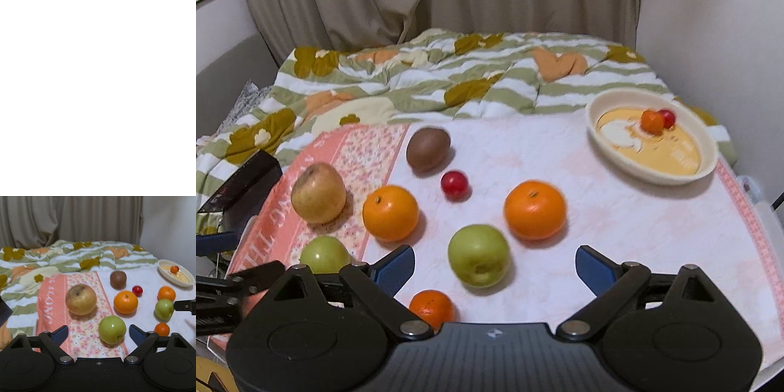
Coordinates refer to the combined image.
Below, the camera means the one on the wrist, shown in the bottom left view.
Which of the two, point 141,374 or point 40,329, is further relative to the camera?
point 40,329

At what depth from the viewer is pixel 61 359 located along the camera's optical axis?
58mm

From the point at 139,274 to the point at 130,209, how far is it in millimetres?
1342

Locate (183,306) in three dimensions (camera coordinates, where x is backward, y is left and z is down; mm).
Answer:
(-154, -149, 19)

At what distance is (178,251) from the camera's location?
83.6 centimetres

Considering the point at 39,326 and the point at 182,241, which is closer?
the point at 39,326

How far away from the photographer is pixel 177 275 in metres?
0.433

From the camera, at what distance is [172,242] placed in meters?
0.876

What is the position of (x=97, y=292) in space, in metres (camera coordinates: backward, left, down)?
(-0.327, 0.001, -0.005)

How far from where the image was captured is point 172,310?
23.5 centimetres

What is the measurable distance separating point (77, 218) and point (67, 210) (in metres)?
0.180

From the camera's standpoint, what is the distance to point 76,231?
1.282 meters

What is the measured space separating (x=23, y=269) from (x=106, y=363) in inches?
35.79

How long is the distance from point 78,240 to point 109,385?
1564mm

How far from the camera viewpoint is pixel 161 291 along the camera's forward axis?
11.43 inches

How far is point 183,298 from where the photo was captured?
32.1cm

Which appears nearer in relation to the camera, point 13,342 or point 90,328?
point 13,342
